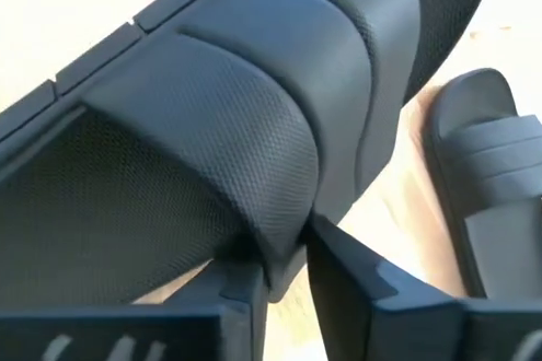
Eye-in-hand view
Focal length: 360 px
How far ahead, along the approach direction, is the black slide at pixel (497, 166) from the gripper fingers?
Approx. 19.6 centimetres
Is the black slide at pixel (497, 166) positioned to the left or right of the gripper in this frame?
Right
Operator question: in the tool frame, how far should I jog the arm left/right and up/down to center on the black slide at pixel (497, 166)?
20.0 centimetres to the right, 5.2 centimetres down
